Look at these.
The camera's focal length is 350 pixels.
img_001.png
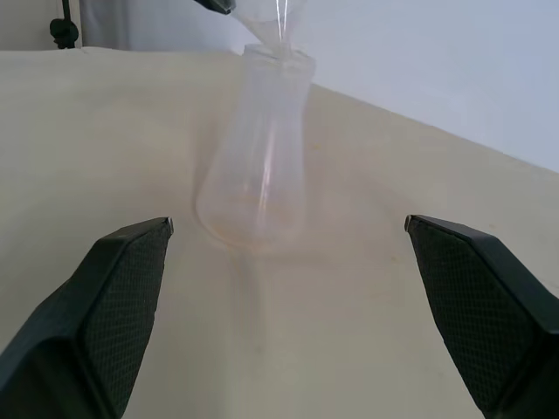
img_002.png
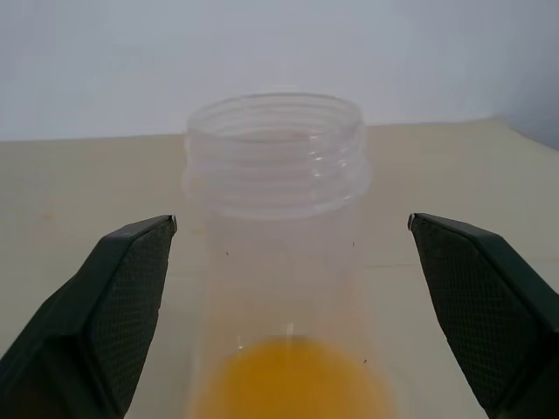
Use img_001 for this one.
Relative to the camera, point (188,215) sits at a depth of 26.8 cm.
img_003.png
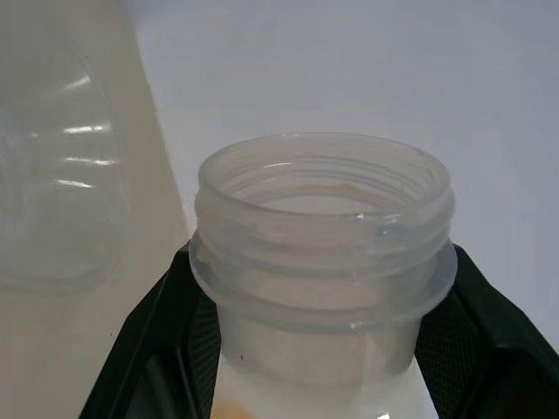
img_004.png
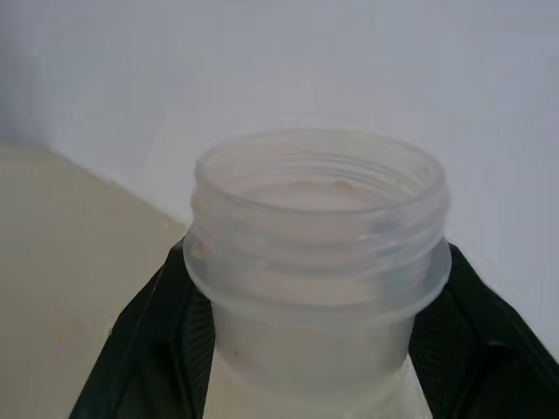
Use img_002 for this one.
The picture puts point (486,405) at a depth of 6.8 cm.
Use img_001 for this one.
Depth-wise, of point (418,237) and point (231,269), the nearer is point (418,237).
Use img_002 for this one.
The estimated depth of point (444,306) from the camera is 8.2 cm.
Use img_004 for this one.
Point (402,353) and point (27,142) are 102.6 cm apart.
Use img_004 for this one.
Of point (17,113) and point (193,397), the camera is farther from point (17,113).
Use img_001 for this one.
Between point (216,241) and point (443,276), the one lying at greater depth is point (216,241).
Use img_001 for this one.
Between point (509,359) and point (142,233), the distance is 7.9 cm.
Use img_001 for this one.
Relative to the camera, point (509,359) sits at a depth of 6.1 cm.
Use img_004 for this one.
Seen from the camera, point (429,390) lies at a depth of 7.0 cm.
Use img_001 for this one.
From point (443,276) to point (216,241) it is 19.4 cm.
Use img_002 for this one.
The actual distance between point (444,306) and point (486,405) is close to 2.2 cm.
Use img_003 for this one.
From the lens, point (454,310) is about 6.5 cm away.
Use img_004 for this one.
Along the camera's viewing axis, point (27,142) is 84.9 cm out.
